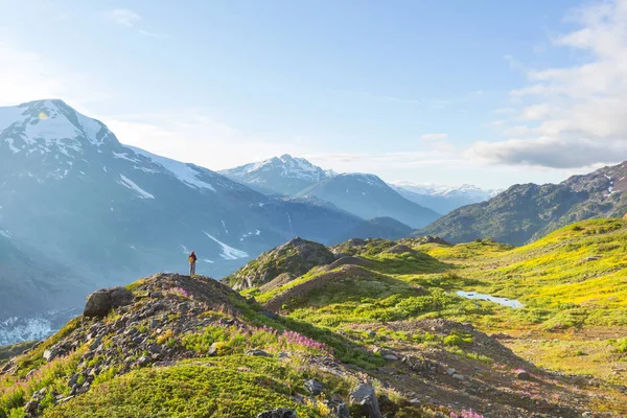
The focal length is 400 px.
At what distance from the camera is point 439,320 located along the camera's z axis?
2947 cm

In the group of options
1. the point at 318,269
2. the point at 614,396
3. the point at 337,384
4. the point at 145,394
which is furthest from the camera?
the point at 318,269

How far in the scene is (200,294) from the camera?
72.2 feet

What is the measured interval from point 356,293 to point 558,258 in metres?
42.6

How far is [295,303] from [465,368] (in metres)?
29.5

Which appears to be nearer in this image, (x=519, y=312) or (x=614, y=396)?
(x=614, y=396)

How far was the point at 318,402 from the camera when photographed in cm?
898

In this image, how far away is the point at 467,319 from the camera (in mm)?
40188

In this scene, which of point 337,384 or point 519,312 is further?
point 519,312

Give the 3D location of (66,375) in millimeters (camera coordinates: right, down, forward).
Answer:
(-8003, 5397, 12898)

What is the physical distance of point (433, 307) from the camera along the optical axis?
4281 cm

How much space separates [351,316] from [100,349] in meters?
28.6

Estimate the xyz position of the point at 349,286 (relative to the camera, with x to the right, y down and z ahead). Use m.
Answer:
(4.58, 9.90, 50.66)

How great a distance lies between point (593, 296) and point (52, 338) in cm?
5079

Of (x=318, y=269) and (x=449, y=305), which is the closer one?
(x=449, y=305)

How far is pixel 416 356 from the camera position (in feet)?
62.9

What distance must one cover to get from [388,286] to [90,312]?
3656 centimetres

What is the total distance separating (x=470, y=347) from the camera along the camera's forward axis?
24438mm

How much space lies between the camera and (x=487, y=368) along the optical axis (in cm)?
2052

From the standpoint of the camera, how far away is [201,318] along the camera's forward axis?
608 inches

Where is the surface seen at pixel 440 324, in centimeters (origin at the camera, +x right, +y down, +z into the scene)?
(907, 825, 2847)

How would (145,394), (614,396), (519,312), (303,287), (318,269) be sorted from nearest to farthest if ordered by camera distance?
(145,394), (614,396), (519,312), (303,287), (318,269)

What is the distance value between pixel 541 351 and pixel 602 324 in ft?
35.0
